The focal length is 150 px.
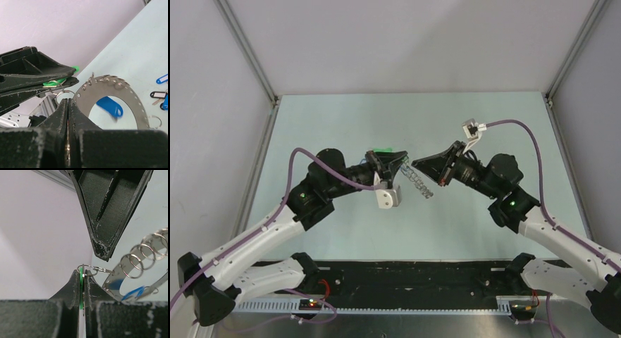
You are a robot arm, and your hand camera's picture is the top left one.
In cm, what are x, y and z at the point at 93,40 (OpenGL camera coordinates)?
(5.1, 23.1, -81.0)

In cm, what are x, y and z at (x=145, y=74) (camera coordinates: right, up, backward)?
(20.4, 3.3, -52.6)

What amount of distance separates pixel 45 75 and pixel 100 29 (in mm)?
712

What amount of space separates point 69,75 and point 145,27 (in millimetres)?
635

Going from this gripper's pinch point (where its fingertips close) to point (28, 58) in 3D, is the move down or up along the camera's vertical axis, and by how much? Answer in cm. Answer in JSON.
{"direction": "up", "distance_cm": 5.2}

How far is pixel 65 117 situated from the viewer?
9.4 cm

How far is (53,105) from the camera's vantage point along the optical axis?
75.0 cm

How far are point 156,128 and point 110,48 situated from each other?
446 millimetres

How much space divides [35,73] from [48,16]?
58.2 cm

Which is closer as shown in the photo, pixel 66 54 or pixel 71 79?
pixel 71 79

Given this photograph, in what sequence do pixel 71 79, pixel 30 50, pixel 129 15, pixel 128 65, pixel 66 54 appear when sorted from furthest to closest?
1. pixel 129 15
2. pixel 66 54
3. pixel 128 65
4. pixel 30 50
5. pixel 71 79

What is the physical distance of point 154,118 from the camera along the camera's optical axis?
0.422 m

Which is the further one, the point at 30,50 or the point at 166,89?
the point at 166,89

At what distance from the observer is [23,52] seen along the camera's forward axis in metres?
0.190

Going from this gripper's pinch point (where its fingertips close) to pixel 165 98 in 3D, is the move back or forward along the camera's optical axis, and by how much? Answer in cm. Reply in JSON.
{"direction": "forward", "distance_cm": 27.8}

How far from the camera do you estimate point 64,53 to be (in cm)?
77.4

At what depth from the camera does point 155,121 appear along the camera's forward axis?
415 mm

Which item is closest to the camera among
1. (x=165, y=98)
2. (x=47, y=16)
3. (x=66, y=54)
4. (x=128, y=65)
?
(x=165, y=98)

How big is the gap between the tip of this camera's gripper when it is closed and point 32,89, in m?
0.044

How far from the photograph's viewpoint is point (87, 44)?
0.804 m

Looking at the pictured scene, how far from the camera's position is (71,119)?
0.298ft

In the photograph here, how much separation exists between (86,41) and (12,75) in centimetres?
68.0

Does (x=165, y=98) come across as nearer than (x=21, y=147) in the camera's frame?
No

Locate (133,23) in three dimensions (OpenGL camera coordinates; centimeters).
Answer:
(23.6, 29.0, -74.5)

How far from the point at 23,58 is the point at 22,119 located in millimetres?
357

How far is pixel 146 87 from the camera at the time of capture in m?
0.495

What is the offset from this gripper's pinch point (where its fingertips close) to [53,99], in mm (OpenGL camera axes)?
(-148, -64, -649)
